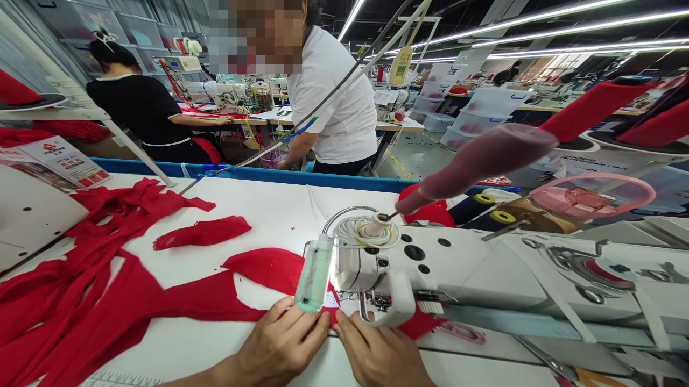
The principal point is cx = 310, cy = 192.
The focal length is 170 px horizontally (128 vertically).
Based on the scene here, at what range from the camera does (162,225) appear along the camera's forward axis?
0.403 meters

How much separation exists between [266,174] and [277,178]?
47 mm

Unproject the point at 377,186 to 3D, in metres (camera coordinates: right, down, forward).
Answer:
(0.255, -0.032, 0.643)

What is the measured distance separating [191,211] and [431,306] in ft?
1.662

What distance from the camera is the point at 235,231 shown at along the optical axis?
36.8 centimetres

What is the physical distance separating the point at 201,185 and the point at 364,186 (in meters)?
0.570

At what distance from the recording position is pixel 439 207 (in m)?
0.404

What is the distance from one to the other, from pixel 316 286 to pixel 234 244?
0.877 feet

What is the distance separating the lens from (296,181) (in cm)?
68.8

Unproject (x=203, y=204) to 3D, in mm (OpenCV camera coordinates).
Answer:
(-287, 42, 457)

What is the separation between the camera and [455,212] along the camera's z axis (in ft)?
1.390

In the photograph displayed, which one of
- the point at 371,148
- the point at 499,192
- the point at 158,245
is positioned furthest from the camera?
the point at 371,148

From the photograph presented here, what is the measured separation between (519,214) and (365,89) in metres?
0.631

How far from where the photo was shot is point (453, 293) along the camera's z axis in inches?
5.19

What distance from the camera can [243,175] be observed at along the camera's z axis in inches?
26.04

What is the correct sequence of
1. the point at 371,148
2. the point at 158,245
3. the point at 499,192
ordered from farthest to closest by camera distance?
the point at 371,148 > the point at 499,192 > the point at 158,245

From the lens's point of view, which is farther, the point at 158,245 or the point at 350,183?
the point at 350,183

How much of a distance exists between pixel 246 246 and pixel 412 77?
5.690 ft

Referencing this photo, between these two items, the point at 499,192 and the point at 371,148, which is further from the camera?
the point at 371,148

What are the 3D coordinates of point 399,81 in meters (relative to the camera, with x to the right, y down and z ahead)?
(0.649, -1.066, 1.222)

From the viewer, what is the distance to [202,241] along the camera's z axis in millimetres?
342

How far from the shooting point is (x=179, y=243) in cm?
33.5
